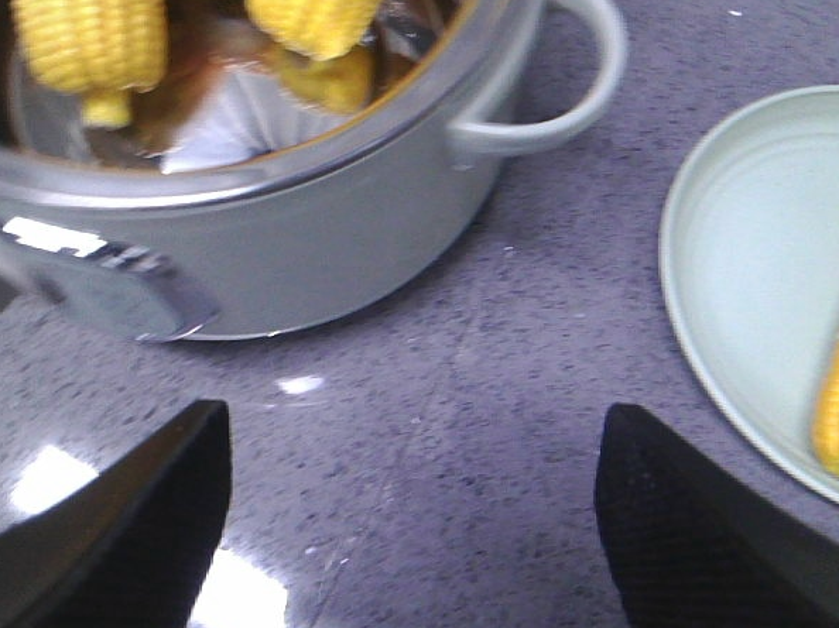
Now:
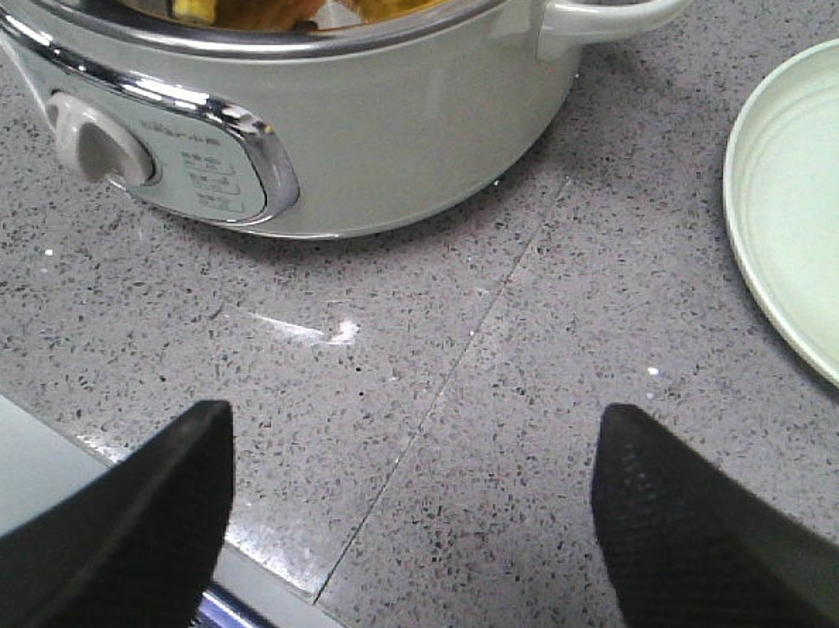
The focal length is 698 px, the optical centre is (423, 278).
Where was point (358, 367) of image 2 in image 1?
[300, 463]
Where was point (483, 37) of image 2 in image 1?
[389, 160]
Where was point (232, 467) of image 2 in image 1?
on the gripper
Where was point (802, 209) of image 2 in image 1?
[746, 274]
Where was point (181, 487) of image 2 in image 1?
on the gripper
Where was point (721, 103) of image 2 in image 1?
[660, 162]
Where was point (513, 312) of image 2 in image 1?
[457, 396]
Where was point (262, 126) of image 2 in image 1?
[165, 259]
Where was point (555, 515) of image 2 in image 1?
[503, 613]
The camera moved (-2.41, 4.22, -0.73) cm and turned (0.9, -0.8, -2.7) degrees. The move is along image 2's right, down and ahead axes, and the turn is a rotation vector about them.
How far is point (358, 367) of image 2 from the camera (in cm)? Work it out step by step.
Match in image 1: (300, 463)
Lens distortion: small
Without the rotation = (300, 463) rotated by (-0.9, 0.8, 2.7) degrees = (301, 469)
Shift in y = 469 - 367 = 102 px
Pixels from centre = 469 - 278 = 191 px
Depth = (focal length * move down - pixels from centre * move ahead) / shift = (698 * 4.22 - 191 * (-0.73)) / 102 = (2945.56 - (-139.43)) / 102 = 3084.99 / 102 = 30.2 cm
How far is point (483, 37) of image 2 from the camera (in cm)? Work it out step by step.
Match in image 1: (389, 160)
Lens distortion: small
Without the rotation = (389, 160) rotated by (-0.9, 0.8, 2.7) degrees = (404, 170)
Shift in y = 170 - 37 = 133 px
Pixels from centre = 170 - 278 = -108 px
Depth = (focal length * move down - pixels from centre * move ahead) / shift = (698 * 4.22 - (-108) * (-0.73)) / 133 = (2945.56 - 78.84) / 133 = 2866.72 / 133 = 21.6 cm
